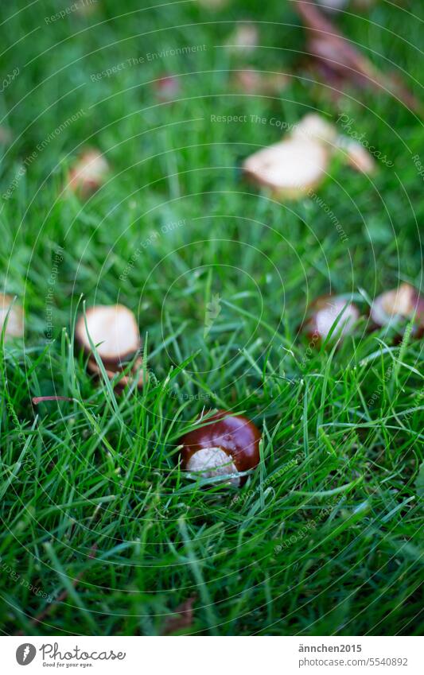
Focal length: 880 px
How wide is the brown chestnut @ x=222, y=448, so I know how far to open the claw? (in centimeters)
3.3cm
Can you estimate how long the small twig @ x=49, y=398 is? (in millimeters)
17mm
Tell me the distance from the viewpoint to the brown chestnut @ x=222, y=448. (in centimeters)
35.1cm
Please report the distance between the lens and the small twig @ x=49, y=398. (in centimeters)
36.3cm
